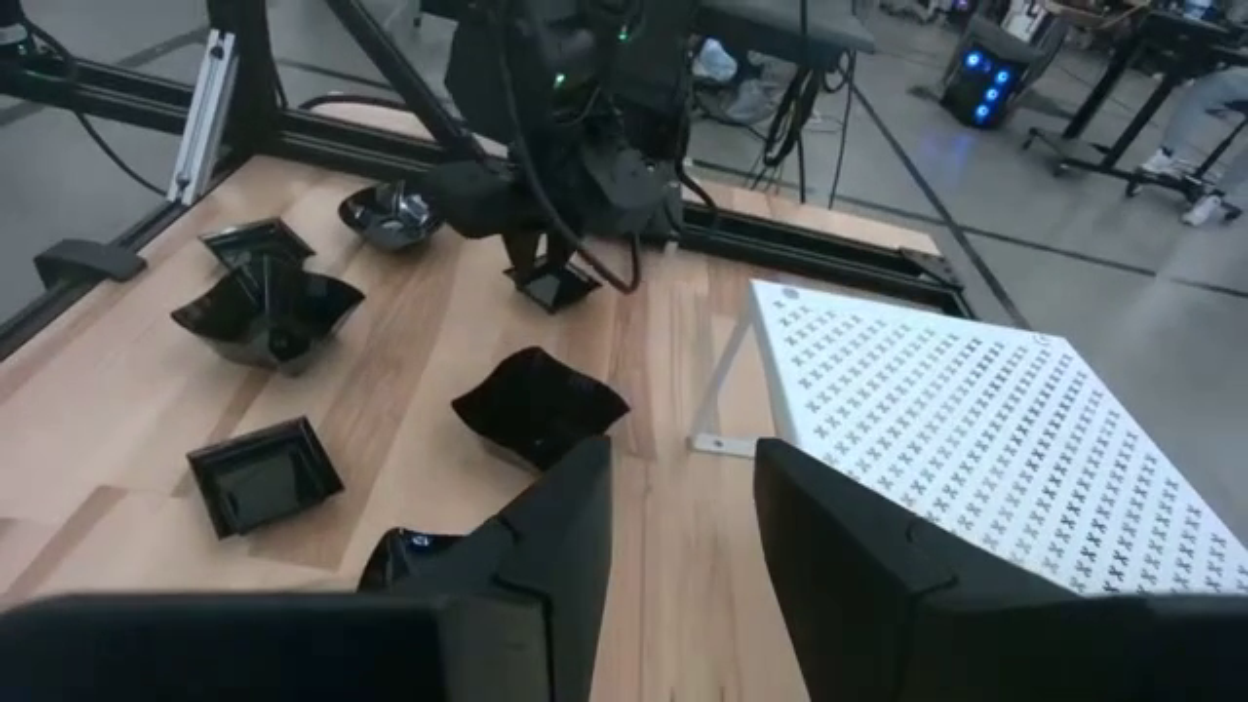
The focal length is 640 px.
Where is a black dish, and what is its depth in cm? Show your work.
Pixel: (539, 406)
Opposite edges: (493, 444), (580, 374)
Apparent size = sqrt((580 - 493)^2 + (444 - 374)^2) = 112 px
Physical size ≈ 7.4 cm
Depth = focal length * physical size / apparent size = 640 * 7.4 / 112 = 42.3 cm
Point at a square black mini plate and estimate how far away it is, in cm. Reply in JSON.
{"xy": [266, 476], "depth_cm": 35.3}
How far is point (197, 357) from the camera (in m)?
0.410
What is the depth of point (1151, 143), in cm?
457.1
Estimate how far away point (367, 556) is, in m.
0.338
